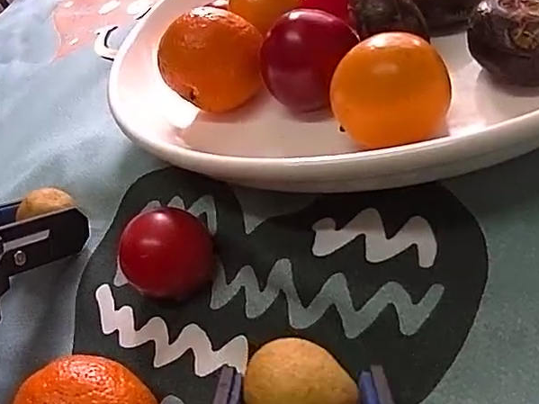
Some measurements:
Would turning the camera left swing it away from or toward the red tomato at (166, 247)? Toward
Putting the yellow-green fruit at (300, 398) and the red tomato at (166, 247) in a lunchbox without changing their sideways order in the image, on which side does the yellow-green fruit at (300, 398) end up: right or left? Right
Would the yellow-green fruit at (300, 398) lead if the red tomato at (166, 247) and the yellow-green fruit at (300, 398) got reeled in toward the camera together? Yes
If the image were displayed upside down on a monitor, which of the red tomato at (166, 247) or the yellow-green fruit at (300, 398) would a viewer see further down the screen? The red tomato
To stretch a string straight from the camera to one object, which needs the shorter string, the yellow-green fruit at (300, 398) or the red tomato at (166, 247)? The yellow-green fruit
